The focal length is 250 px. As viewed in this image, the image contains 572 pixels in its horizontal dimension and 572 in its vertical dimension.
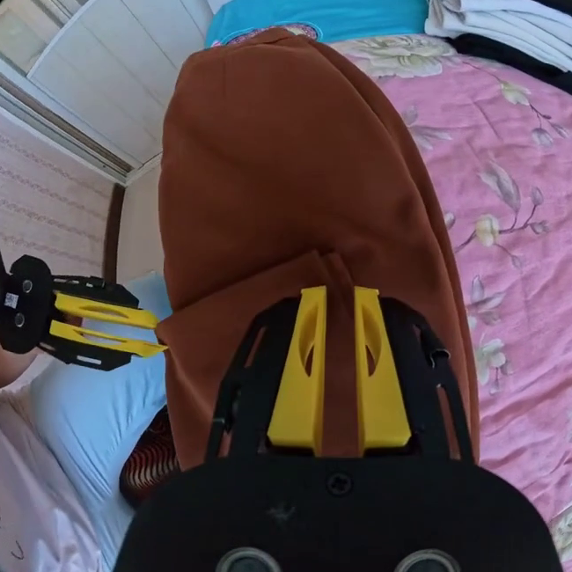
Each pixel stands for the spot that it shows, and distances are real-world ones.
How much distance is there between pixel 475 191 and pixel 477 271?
0.08 metres

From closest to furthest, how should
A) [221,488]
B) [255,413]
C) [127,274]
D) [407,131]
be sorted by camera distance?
1. [221,488]
2. [255,413]
3. [407,131]
4. [127,274]

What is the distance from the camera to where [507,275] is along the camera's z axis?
15.0 centimetres

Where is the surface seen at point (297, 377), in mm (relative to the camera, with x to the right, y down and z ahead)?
(3, 29, 76)

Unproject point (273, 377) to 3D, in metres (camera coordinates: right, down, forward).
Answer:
(-0.005, 0.029, 0.077)

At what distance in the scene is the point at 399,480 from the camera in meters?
0.04

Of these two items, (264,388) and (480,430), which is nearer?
(264,388)

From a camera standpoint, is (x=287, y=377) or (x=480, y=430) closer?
(x=287, y=377)

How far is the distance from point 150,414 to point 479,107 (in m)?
0.63

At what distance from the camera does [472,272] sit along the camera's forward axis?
0.531ft

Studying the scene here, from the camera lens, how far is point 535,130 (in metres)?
0.15

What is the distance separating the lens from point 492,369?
0.15m

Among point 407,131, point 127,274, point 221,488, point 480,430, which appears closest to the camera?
point 221,488

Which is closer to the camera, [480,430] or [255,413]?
[255,413]

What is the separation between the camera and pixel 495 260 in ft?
0.51

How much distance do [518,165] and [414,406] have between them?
0.873 feet

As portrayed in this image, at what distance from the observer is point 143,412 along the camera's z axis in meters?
0.33

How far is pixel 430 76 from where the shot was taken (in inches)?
8.10

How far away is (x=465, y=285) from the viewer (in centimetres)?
16.3

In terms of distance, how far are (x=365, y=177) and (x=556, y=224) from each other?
19.7 centimetres

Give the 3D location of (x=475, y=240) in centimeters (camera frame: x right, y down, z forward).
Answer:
(15.7, -4.0, 16.4)

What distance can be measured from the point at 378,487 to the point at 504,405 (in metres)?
0.20

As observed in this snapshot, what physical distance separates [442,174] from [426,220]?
72 mm
